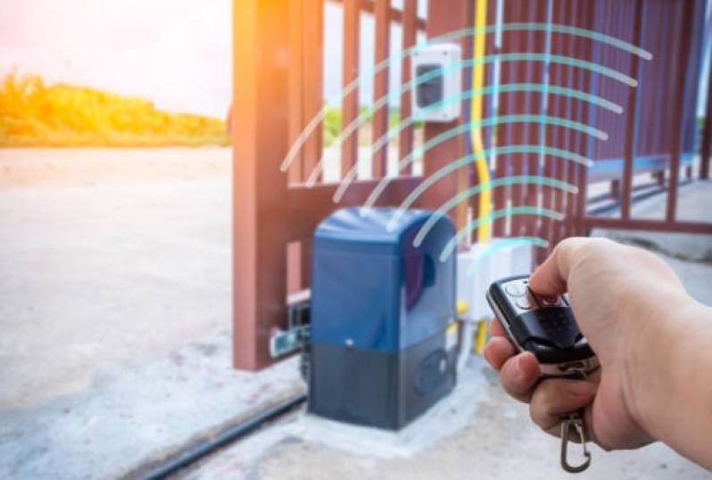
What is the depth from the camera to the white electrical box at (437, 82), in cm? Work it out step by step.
Edges: (437, 43), (437, 122)
Real size across the view ≈ 27.8 cm
Size in pixels = 122 - 43 = 79 px
Focal length ≈ 710 px
Distance from the camera = focal length · real size / size in pixels = 710 · 27.8 / 79 = 249.8 cm
